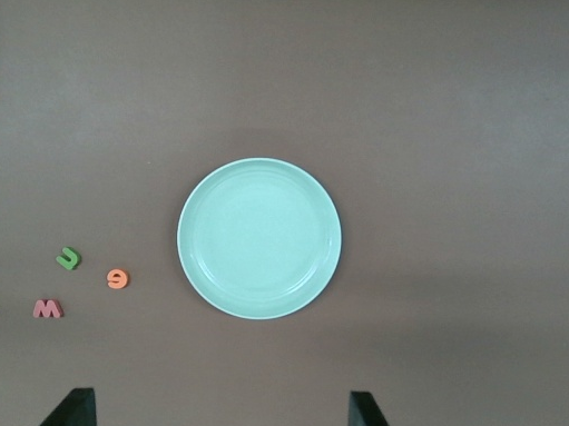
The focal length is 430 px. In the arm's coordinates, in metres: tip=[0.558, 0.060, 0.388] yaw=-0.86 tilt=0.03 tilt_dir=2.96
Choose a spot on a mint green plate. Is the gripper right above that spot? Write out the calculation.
Mint green plate: at (260, 237)
Where the gripper would land: (250, 249)
Offset right in the image ≈ 0.012 m
Offset up in the image ≈ 0.016 m
Image right, in the arm's axes = (cos(yaw), sin(yaw)) = (cos(-0.86), sin(-0.86)) = (0.652, -0.758)
Image up, in the arm's axes = (-sin(yaw), cos(yaw)) = (0.758, 0.652)
Move = offset right × image right + offset up × image up = 0.012 × (0.652, -0.758) + 0.016 × (0.758, 0.652) = (0.020, 0.001) m
Target = tip + move = (0.558, 0.060) + (0.020, 0.001) = (0.578, 0.061) m
Distance to move = √(0.020² + 0.001²) = 0.02002 m
Lined up (within 0.02 m)? 0.02002 ≥ 0.02, so no
